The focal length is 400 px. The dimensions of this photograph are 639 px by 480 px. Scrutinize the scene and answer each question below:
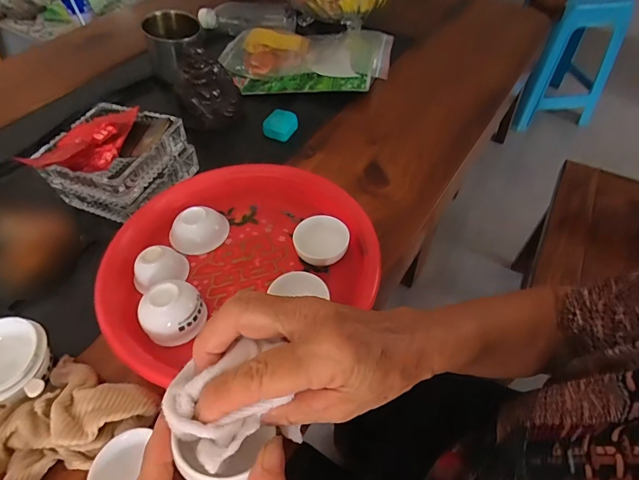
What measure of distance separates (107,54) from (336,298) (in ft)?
2.271

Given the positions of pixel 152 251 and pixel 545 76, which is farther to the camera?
pixel 545 76

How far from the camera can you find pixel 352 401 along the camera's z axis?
209 mm

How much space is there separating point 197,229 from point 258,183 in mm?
88

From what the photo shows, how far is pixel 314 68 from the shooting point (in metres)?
0.606

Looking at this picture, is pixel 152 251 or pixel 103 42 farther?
pixel 103 42

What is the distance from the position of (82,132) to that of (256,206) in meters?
0.212

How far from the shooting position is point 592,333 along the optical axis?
289 millimetres

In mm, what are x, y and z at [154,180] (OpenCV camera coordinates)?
(-185, -66, 447)

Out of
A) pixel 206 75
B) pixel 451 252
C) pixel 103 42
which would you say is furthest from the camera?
pixel 451 252

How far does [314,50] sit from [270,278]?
440 millimetres

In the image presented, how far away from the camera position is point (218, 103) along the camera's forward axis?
1.832 feet

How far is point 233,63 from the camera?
620 millimetres

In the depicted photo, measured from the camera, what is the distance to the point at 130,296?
374 millimetres

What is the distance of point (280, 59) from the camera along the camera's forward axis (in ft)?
2.138

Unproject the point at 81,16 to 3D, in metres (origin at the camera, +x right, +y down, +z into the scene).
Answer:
(-0.629, -0.592, 1.054)

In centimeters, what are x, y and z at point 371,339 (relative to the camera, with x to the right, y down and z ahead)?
(2.8, 5.3, 21.1)

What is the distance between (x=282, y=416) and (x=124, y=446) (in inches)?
5.37

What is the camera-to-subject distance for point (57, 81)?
727 mm

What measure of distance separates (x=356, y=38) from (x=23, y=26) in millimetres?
1122

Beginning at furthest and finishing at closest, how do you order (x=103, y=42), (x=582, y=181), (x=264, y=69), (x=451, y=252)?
(x=451, y=252), (x=582, y=181), (x=103, y=42), (x=264, y=69)

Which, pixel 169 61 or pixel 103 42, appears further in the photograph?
pixel 103 42

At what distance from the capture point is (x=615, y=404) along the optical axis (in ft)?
0.780
